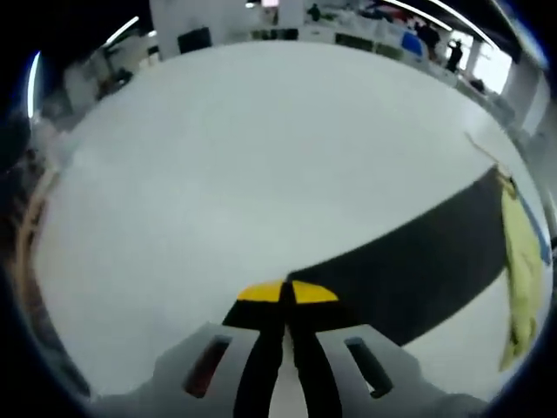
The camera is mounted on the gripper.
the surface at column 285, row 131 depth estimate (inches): 8
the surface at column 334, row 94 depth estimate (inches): 10
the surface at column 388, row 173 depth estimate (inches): 7
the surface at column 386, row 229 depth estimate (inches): 6
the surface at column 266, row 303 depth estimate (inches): 3
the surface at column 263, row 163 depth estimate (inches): 7
